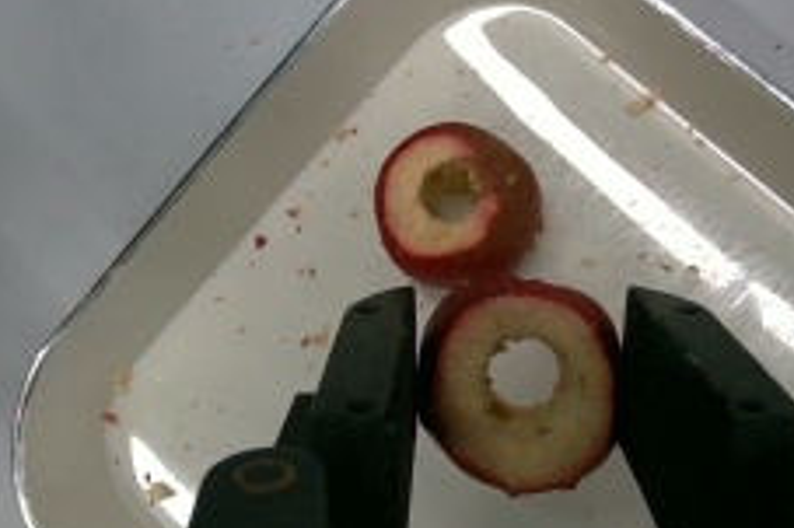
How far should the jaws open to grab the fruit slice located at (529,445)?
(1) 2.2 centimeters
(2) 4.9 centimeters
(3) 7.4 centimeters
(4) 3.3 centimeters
1
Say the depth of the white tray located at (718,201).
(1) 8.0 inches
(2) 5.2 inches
2
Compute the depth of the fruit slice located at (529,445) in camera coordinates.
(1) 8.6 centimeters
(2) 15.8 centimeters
1
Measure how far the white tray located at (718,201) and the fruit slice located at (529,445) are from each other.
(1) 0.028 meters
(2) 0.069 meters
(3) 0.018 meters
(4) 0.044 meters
2
